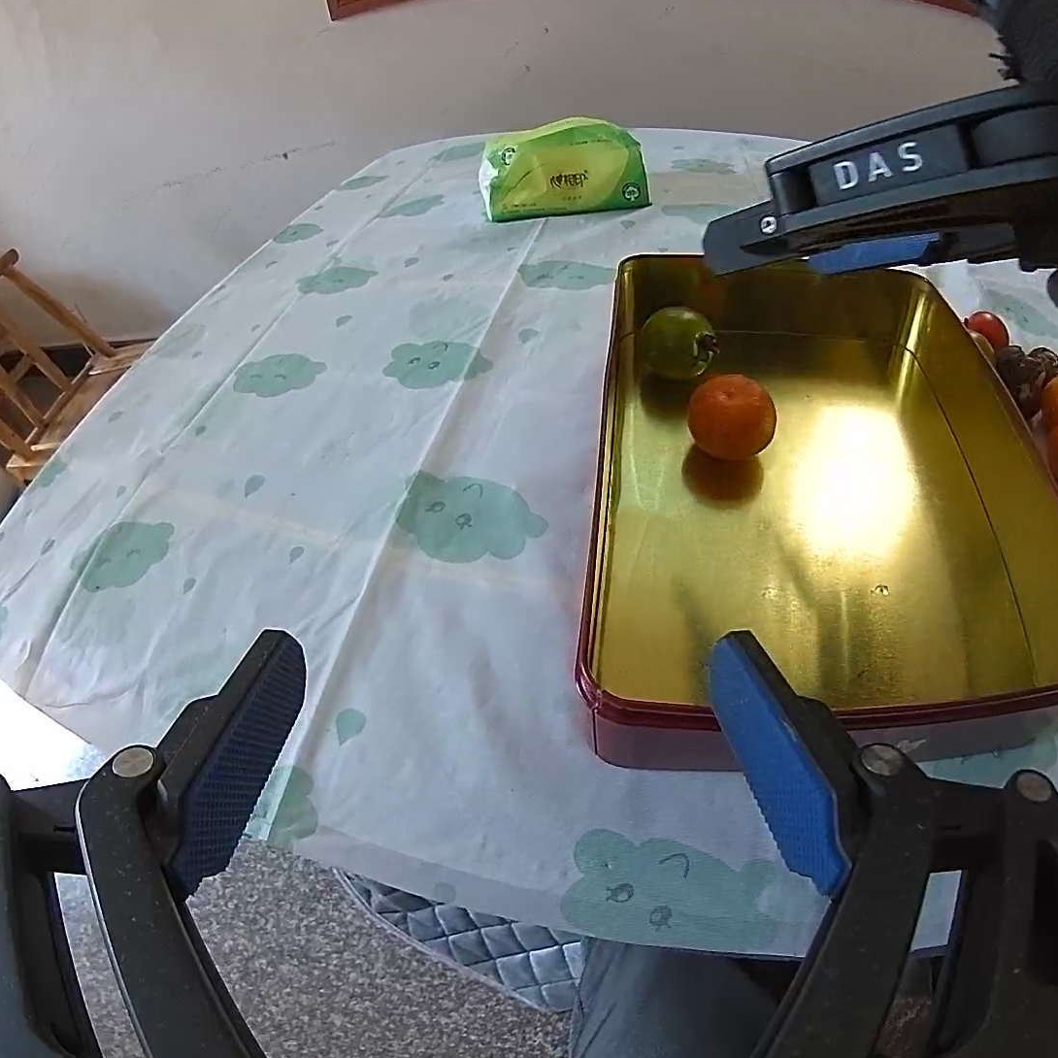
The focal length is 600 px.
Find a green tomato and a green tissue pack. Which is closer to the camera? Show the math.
Green tomato: at (680, 345), depth ≈ 26.9 cm
Green tissue pack: at (572, 165), depth ≈ 43.0 cm
Depths: 26.9 < 43.0
Closer to the camera: green tomato
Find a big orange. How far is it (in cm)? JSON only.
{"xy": [729, 407], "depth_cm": 23.5}
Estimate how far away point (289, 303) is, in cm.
42.4
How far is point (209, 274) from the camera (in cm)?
129.1
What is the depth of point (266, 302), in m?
0.433
